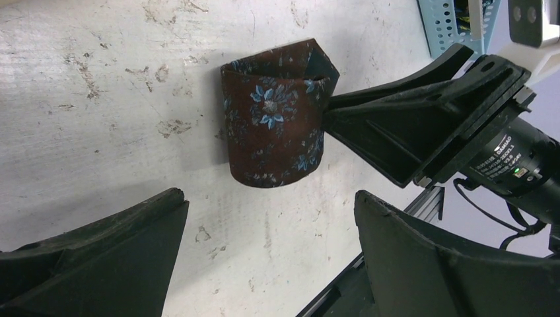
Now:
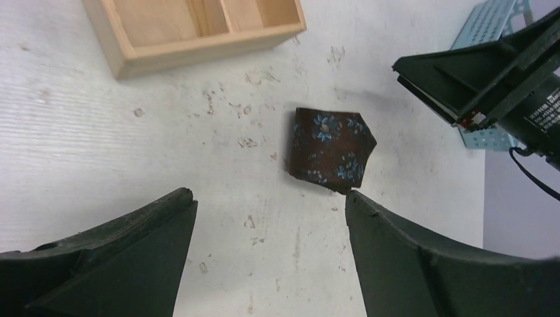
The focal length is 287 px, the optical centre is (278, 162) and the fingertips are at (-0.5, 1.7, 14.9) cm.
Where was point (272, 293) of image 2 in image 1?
[247, 295]
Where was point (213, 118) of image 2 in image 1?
[102, 104]
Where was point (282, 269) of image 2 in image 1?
[254, 267]
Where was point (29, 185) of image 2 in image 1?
out of view
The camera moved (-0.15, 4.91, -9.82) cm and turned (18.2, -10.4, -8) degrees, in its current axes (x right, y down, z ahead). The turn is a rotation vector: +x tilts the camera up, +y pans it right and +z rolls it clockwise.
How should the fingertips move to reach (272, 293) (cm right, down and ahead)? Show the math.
Match in image 1: (247, 295)
Lens distortion: small
Corrected for the turn = (247, 295) rotated by (-18.2, 10.4, 8) degrees = (269, 424)
Parallax in y = 424 - 293 = 131 px
Pixels from centre = 424 - 162 = 262 px
Depth = (focal length × move down - pixels from centre × move ahead) / parallax = (287 × 4.91 - 262 × (-9.82)) / 131 = (1409.17 - (-2572.84)) / 131 = 3982.01 / 131 = 30.4 cm
Right of the camera = (x - centre x) × depth / focal length = (272 - 278) × 30.4 / 287 = -0.6 cm
Down from the camera = (y - centre y) × depth / focal length = (293 - 162) × 30.4 / 287 = 13.9 cm
Offset = (right, down, depth) - fingertips = (-0.6, 13.9, 30.4) - (-0.5, 1.7, 14.9) = (-0.1, 12.2, 15.5) cm
Is that point where the fingertips would close? no
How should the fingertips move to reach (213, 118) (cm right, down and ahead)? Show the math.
Match in image 1: (102, 104)
Lens distortion: small
Corrected for the turn = (102, 104) rotated by (-18.2, 10.4, 8) degrees = (173, 179)
Parallax in y = 179 - 118 = 61 px
Pixels from centre = 179 - 162 = 17 px
Depth = (focal length × move down - pixels from centre × move ahead) / parallax = (287 × 4.91 - 17 × (-9.82)) / 61 = (1409.17 - (-166.94)) / 61 = 1576.11 / 61 = 25.8 cm
Right of the camera = (x - centre x) × depth / focal length = (213 - 278) × 25.8 / 287 = -5.8 cm
Down from the camera = (y - centre y) × depth / focal length = (118 - 162) × 25.8 / 287 = -4.0 cm
Offset = (right, down, depth) - fingertips = (-5.8, -4.0, 25.8) - (-0.5, 1.7, 14.9) = (-5.3, -5.7, 10.9) cm
Is that point where the fingertips would close? no
